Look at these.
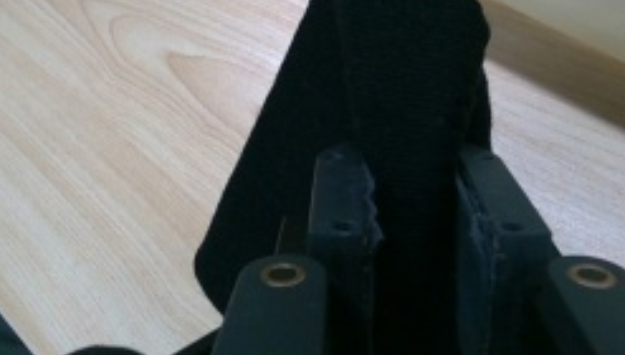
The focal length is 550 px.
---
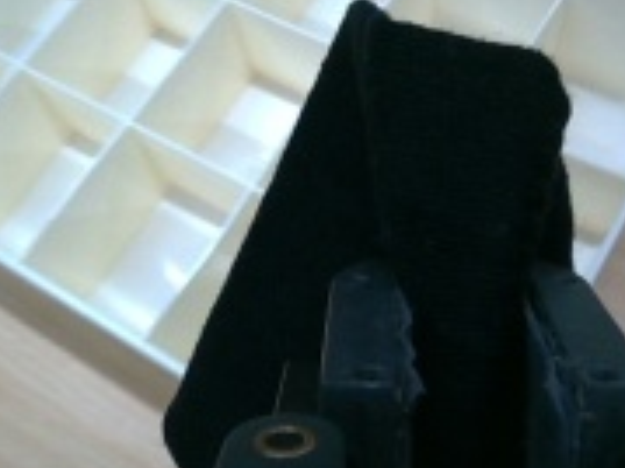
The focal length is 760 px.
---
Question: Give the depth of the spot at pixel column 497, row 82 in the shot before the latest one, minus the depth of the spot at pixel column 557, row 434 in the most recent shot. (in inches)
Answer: 4.7

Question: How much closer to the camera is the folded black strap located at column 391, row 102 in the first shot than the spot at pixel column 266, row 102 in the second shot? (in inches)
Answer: 9.7

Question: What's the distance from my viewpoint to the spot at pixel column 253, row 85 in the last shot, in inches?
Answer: 13.6

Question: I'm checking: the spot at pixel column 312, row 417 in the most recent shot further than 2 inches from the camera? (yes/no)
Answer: yes

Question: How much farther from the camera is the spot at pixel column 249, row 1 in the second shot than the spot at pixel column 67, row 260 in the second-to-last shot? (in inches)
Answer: 3.3

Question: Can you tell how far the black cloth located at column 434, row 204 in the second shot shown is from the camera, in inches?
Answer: 3.7

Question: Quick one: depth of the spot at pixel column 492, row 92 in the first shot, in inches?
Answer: 7.8

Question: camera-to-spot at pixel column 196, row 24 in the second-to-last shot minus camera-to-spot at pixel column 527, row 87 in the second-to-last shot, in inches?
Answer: 2.4

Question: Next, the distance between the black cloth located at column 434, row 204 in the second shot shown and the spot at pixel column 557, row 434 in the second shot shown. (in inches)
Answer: 1.3

